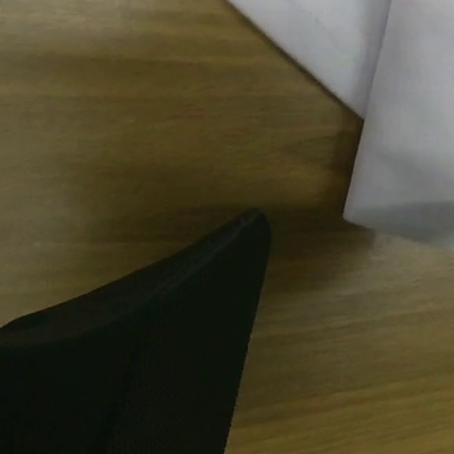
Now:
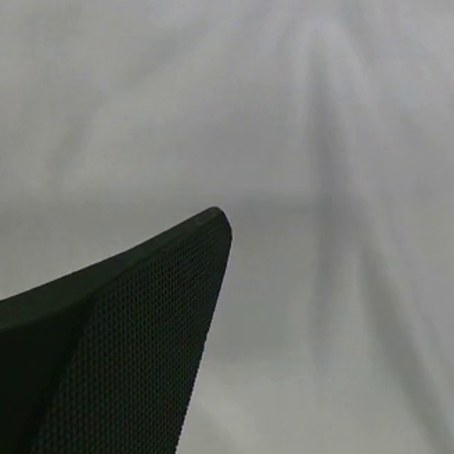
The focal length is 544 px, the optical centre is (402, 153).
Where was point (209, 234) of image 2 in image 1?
on the gripper
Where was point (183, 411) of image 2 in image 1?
on the gripper
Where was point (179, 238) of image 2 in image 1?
on the gripper
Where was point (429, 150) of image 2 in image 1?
out of view
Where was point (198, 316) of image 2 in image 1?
on the gripper
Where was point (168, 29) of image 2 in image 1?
out of view
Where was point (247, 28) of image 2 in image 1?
out of view
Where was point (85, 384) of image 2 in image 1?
on the gripper
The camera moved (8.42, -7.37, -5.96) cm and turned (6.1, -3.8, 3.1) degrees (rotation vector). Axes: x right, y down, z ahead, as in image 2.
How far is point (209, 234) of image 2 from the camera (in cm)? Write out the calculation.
Same point in image 1: it moves with the camera, so can't triangulate
Depth by eye: about 13.6 cm
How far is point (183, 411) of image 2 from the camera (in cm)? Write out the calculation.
Same point in image 1: it moves with the camera, so can't triangulate
Depth by eye: about 11.9 cm
